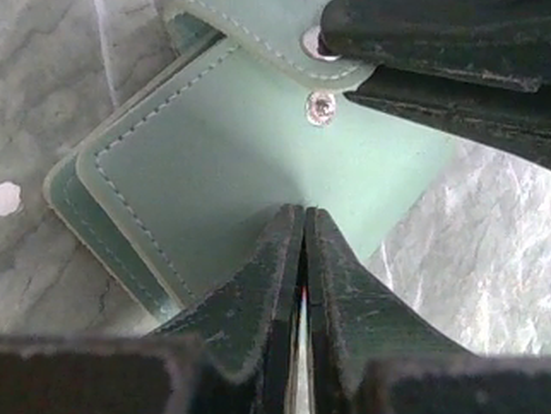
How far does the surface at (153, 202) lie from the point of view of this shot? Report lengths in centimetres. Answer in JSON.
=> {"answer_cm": 13.2}
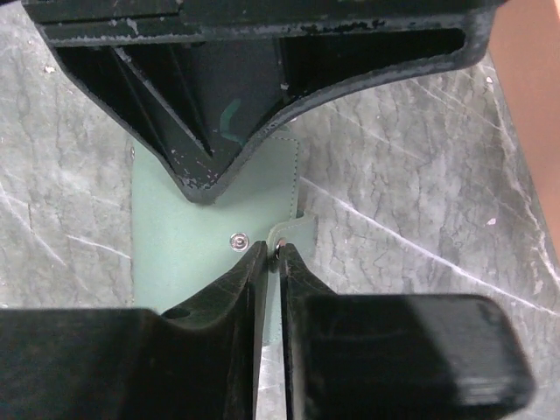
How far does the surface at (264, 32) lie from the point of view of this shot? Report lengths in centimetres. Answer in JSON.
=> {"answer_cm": 6.1}
